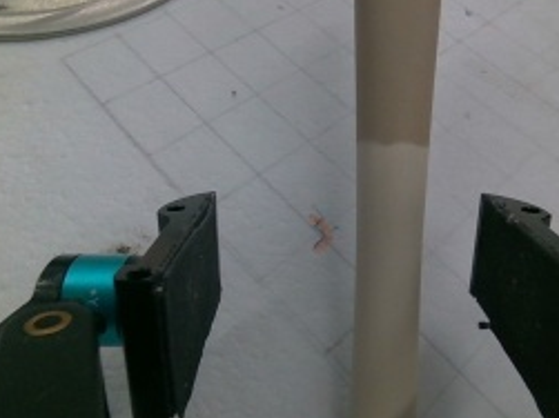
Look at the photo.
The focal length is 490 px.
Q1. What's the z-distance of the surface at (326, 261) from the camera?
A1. 12.2 cm

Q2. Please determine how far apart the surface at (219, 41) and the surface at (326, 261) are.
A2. 8.7 cm

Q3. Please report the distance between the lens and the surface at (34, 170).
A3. 12.9 cm

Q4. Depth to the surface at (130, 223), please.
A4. 12.3 cm

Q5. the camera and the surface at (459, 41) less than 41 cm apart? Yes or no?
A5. yes

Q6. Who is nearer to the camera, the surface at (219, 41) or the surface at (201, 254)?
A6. the surface at (201, 254)

